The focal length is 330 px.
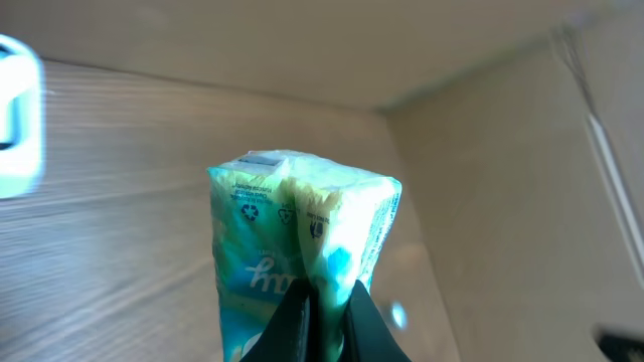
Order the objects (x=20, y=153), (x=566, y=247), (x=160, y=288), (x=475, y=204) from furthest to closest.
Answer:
(x=475, y=204) > (x=566, y=247) > (x=160, y=288) > (x=20, y=153)

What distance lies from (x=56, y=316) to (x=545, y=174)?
92.0 centimetres

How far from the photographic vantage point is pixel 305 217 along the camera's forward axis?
3.30 inches

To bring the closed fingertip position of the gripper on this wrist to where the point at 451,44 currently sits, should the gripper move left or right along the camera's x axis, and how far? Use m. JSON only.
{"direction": "right", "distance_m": 0.262}

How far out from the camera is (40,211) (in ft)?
1.032

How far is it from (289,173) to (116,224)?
0.350 meters

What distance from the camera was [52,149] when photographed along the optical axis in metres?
0.335

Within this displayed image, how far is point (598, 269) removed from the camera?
0.721 meters

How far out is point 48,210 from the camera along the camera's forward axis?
0.319 metres

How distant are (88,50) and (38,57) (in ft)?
0.155

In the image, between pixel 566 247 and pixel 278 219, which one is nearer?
pixel 278 219

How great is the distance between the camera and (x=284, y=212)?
0.296ft

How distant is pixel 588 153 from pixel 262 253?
0.880 metres

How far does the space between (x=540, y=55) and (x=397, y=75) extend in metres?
0.348

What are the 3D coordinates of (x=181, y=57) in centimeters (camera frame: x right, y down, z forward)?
(-18.4, -16.1, 42.1)

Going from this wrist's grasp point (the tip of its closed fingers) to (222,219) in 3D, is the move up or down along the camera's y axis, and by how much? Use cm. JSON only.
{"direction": "up", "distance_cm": 2.2}

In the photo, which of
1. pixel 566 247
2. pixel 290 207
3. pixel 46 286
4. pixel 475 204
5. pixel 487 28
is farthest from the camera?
pixel 475 204

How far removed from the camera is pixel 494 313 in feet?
2.792

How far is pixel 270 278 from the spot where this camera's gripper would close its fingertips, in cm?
1.6

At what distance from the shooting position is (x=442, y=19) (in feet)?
1.804

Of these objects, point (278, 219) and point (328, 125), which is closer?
point (278, 219)

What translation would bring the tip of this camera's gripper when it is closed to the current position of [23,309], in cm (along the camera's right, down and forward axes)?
(-26.4, 7.9, 19.2)

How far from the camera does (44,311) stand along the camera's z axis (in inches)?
11.67

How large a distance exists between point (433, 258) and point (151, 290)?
0.768m

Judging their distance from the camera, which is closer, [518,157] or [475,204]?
[518,157]

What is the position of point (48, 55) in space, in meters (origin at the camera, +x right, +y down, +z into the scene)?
(-0.293, -0.135, 0.346)

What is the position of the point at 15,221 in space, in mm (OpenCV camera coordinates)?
(-284, 37, 299)
